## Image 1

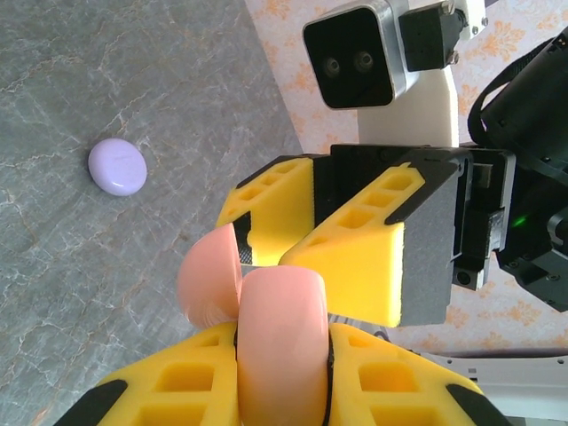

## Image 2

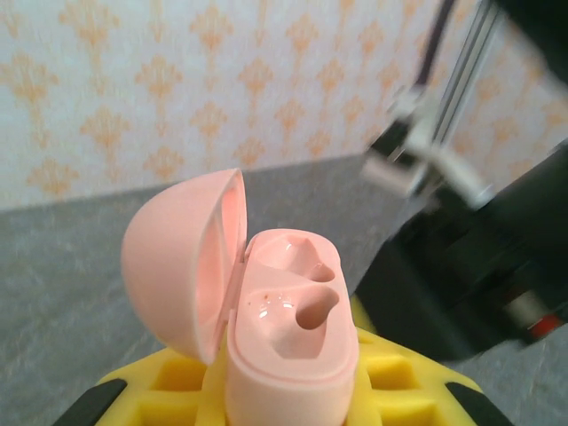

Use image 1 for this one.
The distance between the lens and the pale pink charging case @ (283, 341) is 70 mm.
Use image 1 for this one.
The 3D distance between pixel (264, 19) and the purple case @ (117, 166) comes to 496 mm.
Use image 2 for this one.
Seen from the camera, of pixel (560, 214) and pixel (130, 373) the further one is pixel (560, 214).
